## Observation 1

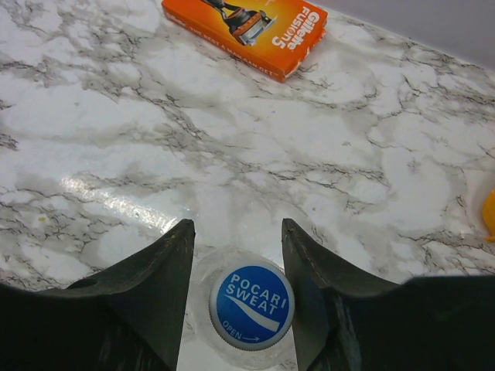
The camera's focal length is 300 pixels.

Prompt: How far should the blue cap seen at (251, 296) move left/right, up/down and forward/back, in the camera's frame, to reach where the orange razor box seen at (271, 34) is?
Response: Right: 2.4 centimeters; up: 21.4 centimeters; forward: 25.8 centimeters.

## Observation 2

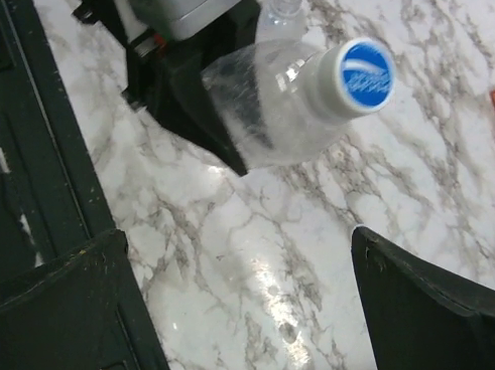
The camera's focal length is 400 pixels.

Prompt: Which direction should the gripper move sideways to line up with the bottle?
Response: Right.

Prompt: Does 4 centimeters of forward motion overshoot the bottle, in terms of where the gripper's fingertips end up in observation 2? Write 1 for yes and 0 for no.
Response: 0

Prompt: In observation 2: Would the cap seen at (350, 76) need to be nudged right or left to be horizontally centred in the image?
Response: Left.

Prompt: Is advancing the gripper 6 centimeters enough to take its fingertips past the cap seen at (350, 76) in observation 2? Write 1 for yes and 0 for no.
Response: 1

